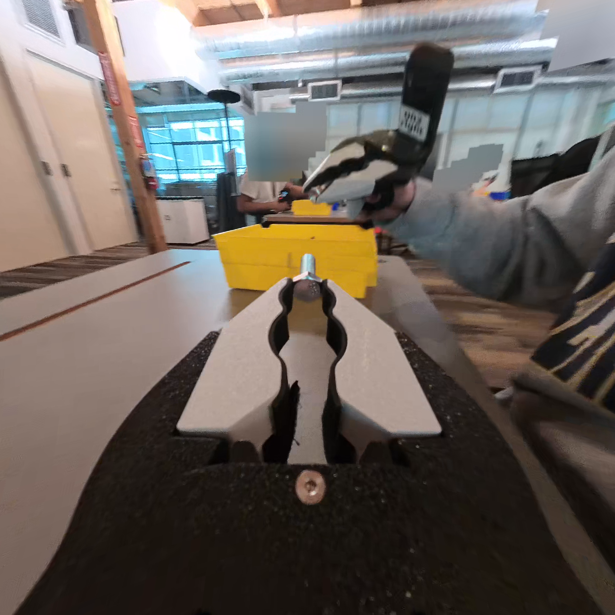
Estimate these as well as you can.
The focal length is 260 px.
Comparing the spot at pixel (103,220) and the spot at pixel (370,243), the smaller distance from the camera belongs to the spot at pixel (370,243).
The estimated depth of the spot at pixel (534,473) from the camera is 0.173 m.
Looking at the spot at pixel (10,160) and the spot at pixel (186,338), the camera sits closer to the spot at pixel (186,338).
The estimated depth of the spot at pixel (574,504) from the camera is 0.174 m.
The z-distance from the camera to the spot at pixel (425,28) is 3.510 m.
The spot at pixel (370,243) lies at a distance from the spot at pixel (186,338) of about 0.298 m.
